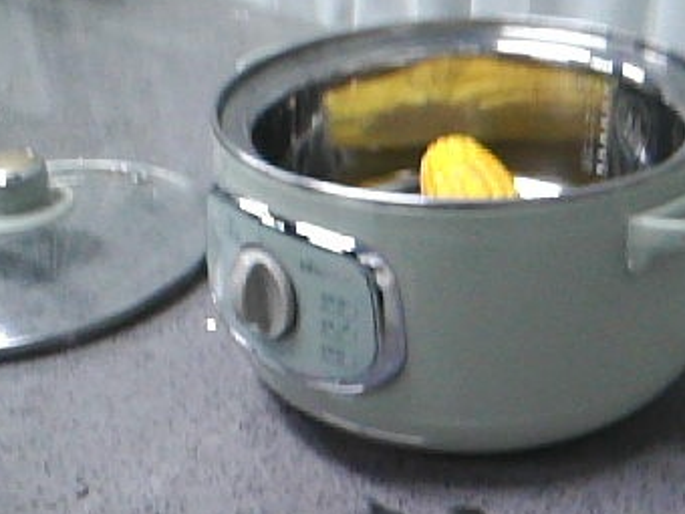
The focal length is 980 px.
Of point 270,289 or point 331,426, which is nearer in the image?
point 270,289

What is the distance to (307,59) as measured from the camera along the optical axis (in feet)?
1.767

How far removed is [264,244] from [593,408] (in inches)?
6.17

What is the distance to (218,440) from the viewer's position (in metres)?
0.469

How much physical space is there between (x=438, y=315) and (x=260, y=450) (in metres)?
0.124

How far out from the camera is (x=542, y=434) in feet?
1.371

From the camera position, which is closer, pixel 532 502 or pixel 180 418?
pixel 532 502

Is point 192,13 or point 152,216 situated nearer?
point 152,216

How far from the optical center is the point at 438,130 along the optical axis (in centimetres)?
57.7

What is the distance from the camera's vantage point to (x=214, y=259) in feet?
1.508

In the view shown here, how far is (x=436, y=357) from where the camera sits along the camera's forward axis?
396mm

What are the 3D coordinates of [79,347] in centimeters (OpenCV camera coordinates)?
(-14.3, 5.0, 55.1)

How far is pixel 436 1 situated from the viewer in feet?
3.130

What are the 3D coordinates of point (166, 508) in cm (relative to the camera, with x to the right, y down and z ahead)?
(-7.6, 10.9, 43.0)

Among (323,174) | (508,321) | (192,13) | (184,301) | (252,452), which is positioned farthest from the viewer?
(192,13)

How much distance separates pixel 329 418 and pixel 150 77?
59.9cm

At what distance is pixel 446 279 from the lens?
0.380 metres

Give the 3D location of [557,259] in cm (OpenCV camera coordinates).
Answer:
(8.3, 0.1, 37.7)

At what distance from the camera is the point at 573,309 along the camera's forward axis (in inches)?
15.31

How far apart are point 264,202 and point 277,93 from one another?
0.118 meters

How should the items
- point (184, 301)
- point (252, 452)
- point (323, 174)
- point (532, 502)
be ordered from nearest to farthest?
point (532, 502) → point (252, 452) → point (323, 174) → point (184, 301)

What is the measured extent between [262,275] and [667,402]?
0.208m

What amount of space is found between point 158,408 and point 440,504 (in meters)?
0.157
